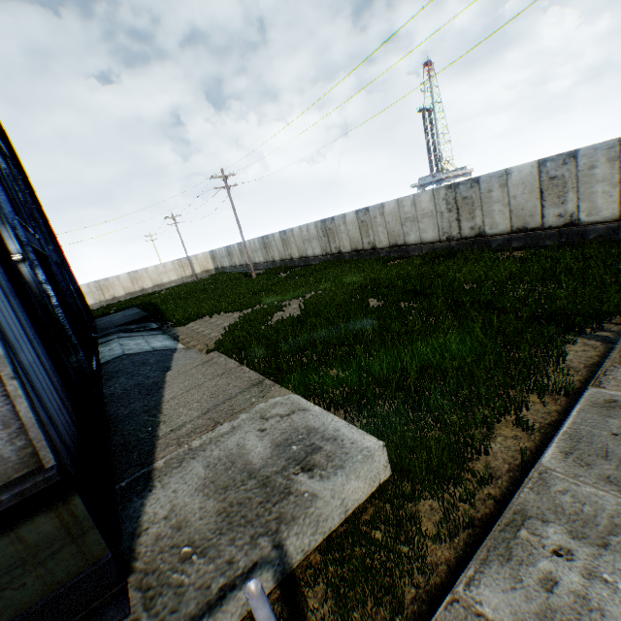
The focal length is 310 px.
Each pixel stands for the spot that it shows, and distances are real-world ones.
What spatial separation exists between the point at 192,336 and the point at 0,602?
1283cm

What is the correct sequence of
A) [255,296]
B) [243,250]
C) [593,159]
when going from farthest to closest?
[243,250]
[255,296]
[593,159]

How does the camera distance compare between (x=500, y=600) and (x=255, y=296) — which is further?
(x=255, y=296)

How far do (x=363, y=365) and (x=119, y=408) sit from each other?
19.2 feet

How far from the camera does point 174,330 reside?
17.3 meters

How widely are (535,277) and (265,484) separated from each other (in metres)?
10.2

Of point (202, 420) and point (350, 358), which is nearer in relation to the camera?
point (202, 420)

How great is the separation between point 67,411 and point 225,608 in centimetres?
459

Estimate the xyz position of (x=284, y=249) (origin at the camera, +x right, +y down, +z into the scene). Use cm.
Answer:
(-259, -610, 3123)

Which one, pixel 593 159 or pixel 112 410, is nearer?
pixel 112 410

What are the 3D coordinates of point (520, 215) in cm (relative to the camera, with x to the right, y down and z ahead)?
(957, -431, 1415)

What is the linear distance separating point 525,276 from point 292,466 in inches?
410

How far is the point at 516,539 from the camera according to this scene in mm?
3080

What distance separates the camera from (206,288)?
104 ft

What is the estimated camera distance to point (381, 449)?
160 inches

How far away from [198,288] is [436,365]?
99.4 ft

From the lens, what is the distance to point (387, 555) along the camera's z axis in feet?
11.0

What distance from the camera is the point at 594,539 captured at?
2.92 m

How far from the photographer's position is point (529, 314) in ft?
25.4

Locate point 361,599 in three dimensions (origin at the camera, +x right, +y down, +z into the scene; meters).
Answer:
(0.50, 2.82, 3.03)

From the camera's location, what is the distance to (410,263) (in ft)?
54.3

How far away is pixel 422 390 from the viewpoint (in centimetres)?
552

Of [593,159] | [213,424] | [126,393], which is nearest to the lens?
[213,424]
